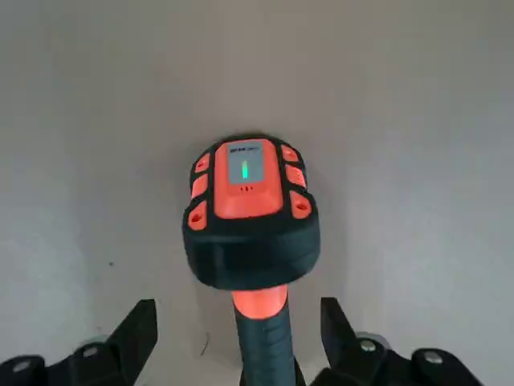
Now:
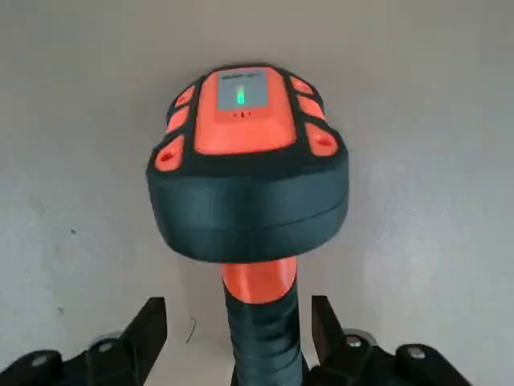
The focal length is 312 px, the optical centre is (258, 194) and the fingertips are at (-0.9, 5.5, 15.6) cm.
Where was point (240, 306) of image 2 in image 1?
[247, 321]
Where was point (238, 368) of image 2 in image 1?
[246, 370]
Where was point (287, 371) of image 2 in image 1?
[284, 370]
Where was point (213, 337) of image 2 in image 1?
[223, 350]
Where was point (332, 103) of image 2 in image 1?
[315, 160]
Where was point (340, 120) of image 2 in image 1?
[321, 173]
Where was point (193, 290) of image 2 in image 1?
[207, 311]
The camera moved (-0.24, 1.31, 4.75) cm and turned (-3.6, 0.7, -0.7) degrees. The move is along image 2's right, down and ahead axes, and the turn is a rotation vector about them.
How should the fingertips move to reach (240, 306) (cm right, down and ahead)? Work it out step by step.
Match in image 1: (247, 321)
Lens distortion: small
With the camera's turn undone = (247, 321) rotated by (3.6, -0.7, 0.7) degrees = (242, 299)
Disparity in y = 299 - 306 = -7 px, too small to triangulate
Depth ≈ 12.4 cm
Right of the camera = (x - centre x) × depth / focal length = (240 - 258) × 12.4 / 312 = -0.7 cm
Down from the camera = (y - centre y) × depth / focal length = (306 - 194) × 12.4 / 312 = 4.5 cm
Offset = (right, down, depth) - fingertips = (-0.7, 4.5, 12.4) - (-0.9, 5.5, 15.6) = (0.2, -1.0, -3.2) cm
Would the fingertips close on that exact spot? maybe
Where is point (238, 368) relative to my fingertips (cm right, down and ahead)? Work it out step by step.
Match in image 1: (246, 370)
Lens distortion: small
With the camera's turn undone = (246, 370) rotated by (3.6, -0.7, 0.7) degrees = (241, 345)
Disparity in y = 345 - 368 = -23 px
Pixels from centre = 345 - 194 = 151 px
Depth = (focal length × move down - pixels from centre × move ahead) / disparity = (312 × 1.31 - 151 × 4.75) / (-23) = (408.72 - 717.25) / (-23) = -308.53 / (-23) = 13.4 cm
Right of the camera = (x - centre x) × depth / focal length = (238 - 258) × 13.4 / 312 = -0.9 cm
Down from the camera = (y - centre y) × depth / focal length = (368 - 194) × 13.4 / 312 = 7.5 cm
Offset = (right, down, depth) - fingertips = (-0.9, 7.5, 13.4) - (-0.9, 5.5, 15.6) = (0.0, 2.0, -2.2) cm
Would the fingertips close on that exact spot? no
